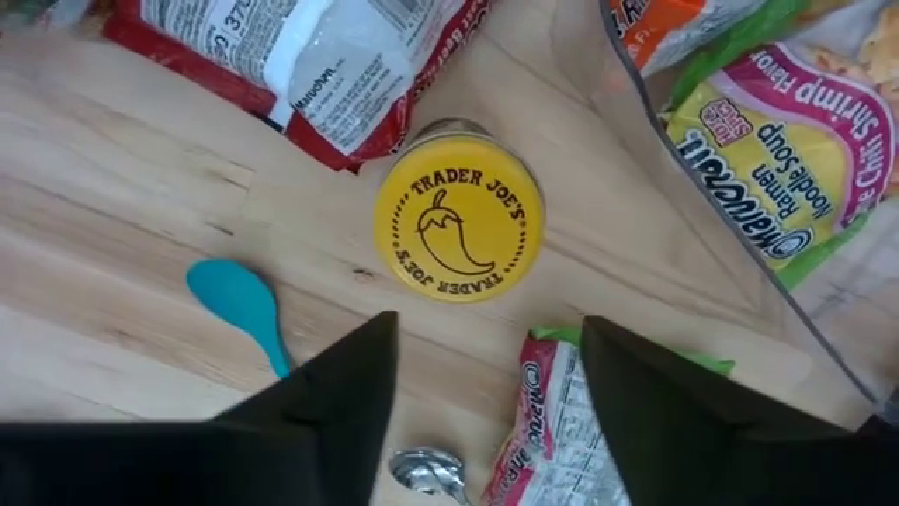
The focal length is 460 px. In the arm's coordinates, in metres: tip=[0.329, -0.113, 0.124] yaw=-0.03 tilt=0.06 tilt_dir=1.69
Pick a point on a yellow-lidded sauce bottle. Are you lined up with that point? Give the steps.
Yellow-lidded sauce bottle: at (460, 232)
Going straight down, the gripper lands at: (487, 292)
Offset right in the picture ~ -0.009 m
Offset up in the picture ~ 0.019 m
Picture right, in the arm's axes = (cos(yaw), sin(yaw)) = (cos(-0.03), sin(-0.03)) = (1.000, -0.030)
Picture up, in the arm's axes = (-sin(yaw), cos(yaw)) = (0.030, 1.000)
Move = offset right * picture right + offset up * picture up = -0.009 * (1.000, -0.030) + 0.019 * (0.030, 1.000) = (-0.008, 0.019) m
New position = tip + move = (0.329, -0.113) + (-0.008, 0.019) = (0.321, -0.094) m
Distance to move = sqrt((-0.008)**2 + 0.019**2) = 0.021 m
Lined up (within 0.02 m)? 0.021 >= 0.02, so no
